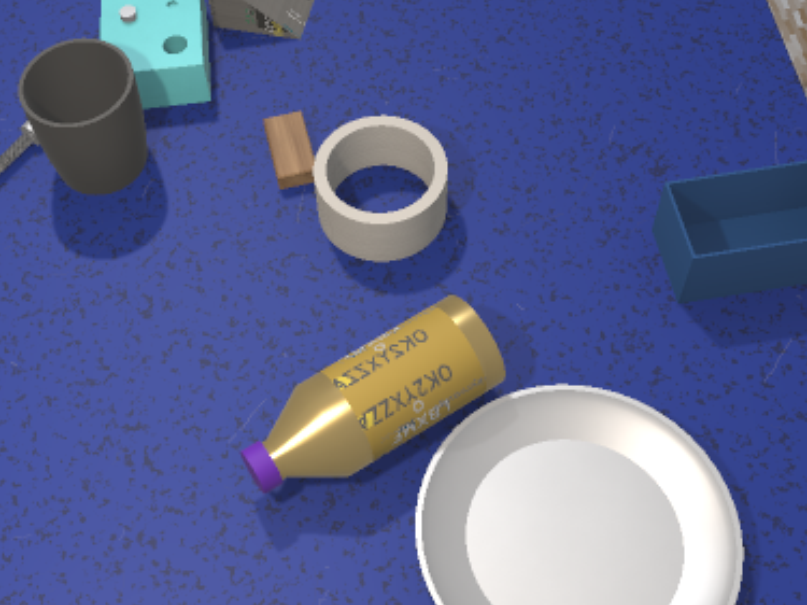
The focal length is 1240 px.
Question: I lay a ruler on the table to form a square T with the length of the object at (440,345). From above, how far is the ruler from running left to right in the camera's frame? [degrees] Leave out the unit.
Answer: 57

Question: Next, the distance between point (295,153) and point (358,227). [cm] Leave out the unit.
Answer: 10

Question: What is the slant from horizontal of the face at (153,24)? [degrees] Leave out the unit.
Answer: 0

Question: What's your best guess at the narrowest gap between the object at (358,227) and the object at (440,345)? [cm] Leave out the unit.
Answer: 6

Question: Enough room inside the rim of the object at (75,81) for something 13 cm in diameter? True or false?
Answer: false

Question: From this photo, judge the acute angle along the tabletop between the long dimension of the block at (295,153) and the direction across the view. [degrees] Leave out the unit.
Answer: 75

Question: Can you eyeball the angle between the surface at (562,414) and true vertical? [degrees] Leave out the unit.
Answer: 62

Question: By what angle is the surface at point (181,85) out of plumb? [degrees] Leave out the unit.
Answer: 0

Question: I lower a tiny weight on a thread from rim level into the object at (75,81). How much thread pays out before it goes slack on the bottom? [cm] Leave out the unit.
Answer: 9

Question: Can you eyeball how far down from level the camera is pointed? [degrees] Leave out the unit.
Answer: 60

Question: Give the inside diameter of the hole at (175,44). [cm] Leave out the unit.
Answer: 2

